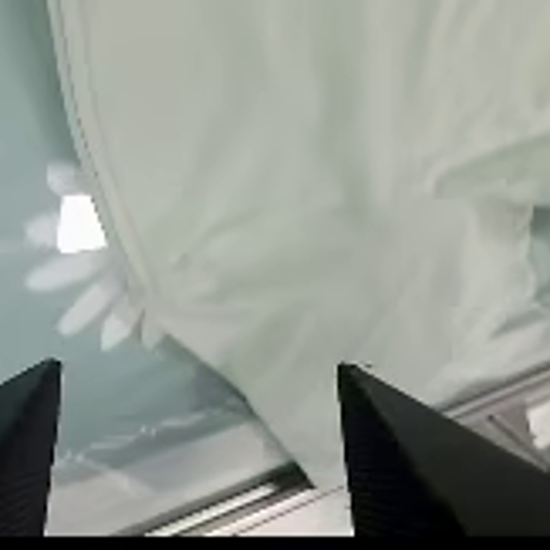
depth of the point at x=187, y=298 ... 32.5 cm
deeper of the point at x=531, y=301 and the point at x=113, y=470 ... the point at x=531, y=301
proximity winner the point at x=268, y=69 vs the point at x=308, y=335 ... the point at x=268, y=69
